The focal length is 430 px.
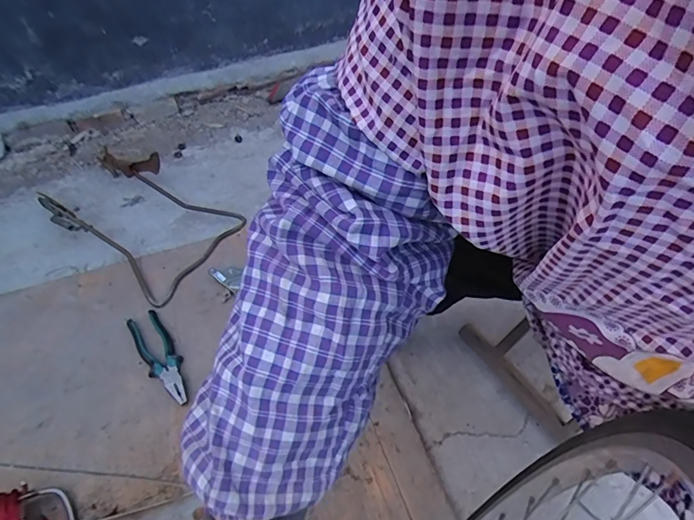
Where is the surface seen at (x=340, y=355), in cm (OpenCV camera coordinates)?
(-0.4, 5.9, 26.7)

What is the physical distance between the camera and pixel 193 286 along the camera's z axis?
85.3 centimetres

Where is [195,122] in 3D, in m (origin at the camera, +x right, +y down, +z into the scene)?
(-0.421, -0.384, 1.208)

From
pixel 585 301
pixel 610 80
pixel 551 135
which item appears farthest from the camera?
pixel 585 301

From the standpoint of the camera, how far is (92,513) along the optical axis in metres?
0.636

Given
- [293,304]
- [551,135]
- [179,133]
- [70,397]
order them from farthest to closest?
[179,133]
[70,397]
[293,304]
[551,135]

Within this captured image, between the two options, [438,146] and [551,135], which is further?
[438,146]

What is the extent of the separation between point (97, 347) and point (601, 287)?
32.38 inches

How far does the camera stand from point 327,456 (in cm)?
29.2

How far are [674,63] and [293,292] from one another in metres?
0.201

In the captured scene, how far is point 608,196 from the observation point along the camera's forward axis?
142 mm

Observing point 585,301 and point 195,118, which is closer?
point 585,301

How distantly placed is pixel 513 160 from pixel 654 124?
0.062 m

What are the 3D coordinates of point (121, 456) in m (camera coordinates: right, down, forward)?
(-0.354, 0.307, 0.680)

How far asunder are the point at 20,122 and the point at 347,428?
3.952 feet

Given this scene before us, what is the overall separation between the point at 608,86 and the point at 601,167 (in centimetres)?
2.5

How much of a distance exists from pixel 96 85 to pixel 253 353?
1195mm

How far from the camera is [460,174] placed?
0.204 meters

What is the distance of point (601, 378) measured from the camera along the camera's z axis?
36.8 cm

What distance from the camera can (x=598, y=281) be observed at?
0.205m

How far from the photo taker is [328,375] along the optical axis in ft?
0.886

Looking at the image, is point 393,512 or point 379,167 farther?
point 393,512

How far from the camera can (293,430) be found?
268 mm
